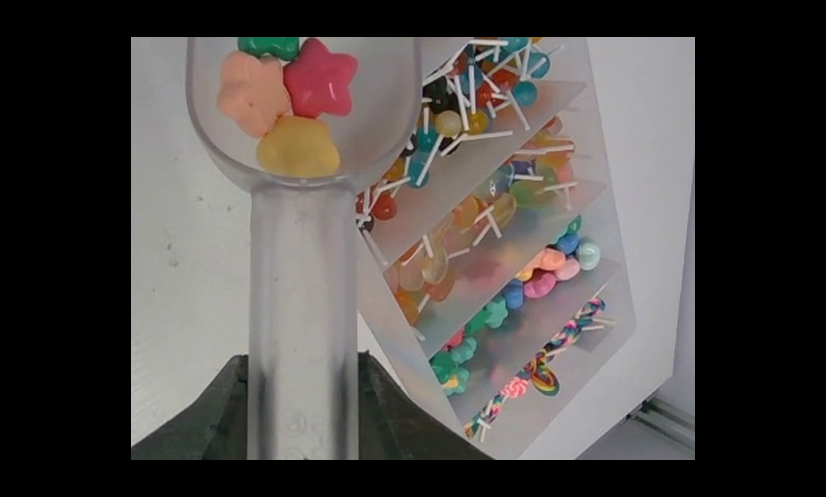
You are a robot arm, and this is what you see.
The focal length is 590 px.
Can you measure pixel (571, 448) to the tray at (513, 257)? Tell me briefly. Straight line: 31.9 centimeters.
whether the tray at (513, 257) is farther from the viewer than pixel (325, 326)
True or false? true
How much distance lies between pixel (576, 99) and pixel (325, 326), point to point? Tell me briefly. About 28.4 centimeters.
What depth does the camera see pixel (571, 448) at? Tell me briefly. Approximately 61.2 centimeters.
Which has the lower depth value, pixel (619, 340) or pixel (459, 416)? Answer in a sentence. Pixel (459, 416) is closer.
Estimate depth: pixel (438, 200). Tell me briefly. Estimated at 32.4 centimeters.
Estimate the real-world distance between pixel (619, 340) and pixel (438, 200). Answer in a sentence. I'd say 23.6 centimeters.
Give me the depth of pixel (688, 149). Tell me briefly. Maybe 57.0 centimeters.
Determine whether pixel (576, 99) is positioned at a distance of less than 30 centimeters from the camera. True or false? false
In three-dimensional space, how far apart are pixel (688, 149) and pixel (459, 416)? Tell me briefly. 33.7 centimeters
